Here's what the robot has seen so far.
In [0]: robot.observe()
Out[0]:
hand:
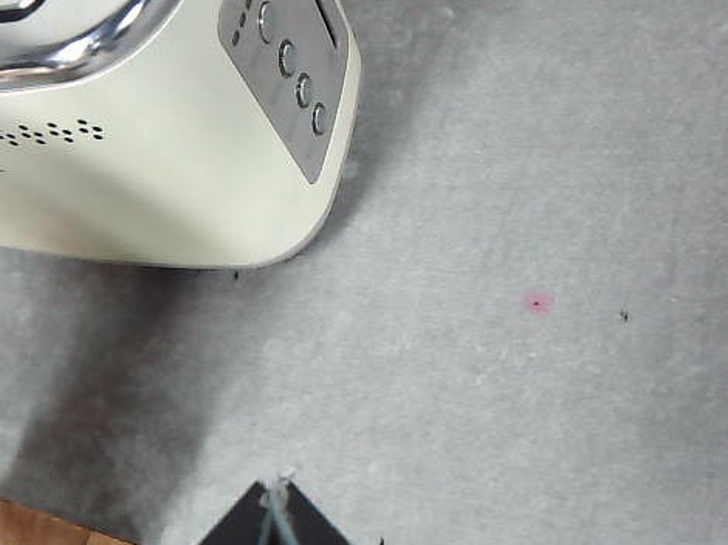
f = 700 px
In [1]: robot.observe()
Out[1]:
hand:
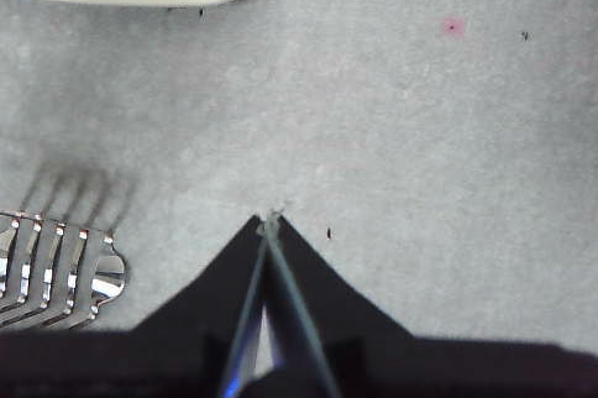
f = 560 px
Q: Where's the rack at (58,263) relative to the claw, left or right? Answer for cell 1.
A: left
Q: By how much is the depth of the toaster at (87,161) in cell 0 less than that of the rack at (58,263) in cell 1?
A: 9.2 cm
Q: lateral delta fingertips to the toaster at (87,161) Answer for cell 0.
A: left: 7.6 cm
